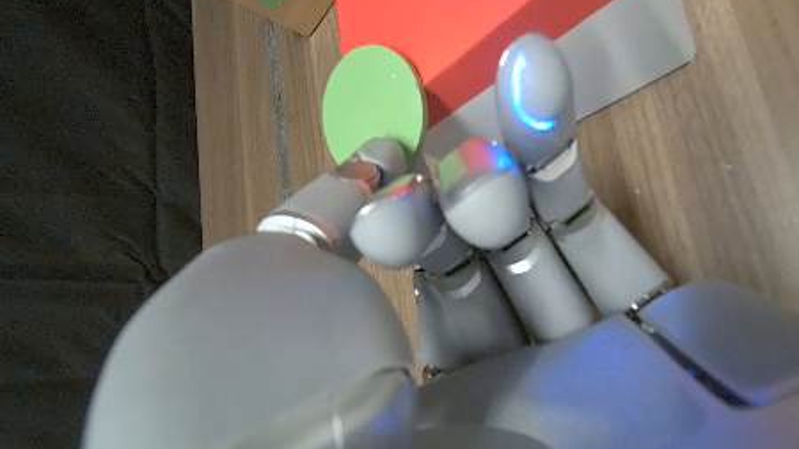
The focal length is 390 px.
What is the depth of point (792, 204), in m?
0.132
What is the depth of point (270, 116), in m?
0.417
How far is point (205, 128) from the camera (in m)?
0.568
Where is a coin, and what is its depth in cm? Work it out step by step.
Pixel: (375, 98)
Endpoints: (321, 107), (424, 94)
Apparent span = √((424 − 321)² + (107 − 94)²) = 104 px
Actual span ≈ 3.6 cm
Distance = focal length × actual span / apparent span = 390 × 3.6 / 104 = 13.5 cm
